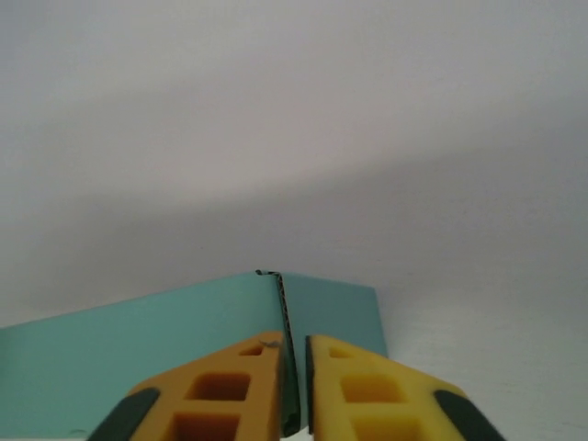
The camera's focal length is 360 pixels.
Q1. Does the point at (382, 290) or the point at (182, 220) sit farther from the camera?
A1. Probably the point at (182, 220).

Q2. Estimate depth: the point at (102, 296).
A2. Depth: 26.8cm.

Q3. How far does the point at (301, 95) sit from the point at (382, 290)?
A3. Close to 12.7cm.

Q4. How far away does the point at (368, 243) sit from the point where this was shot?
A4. I'd estimate 18.6cm.

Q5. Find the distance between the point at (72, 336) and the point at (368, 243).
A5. About 13.7cm.

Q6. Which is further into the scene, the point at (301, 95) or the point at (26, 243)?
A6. Farther: the point at (26, 243)

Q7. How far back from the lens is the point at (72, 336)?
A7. About 13.6cm from the camera.

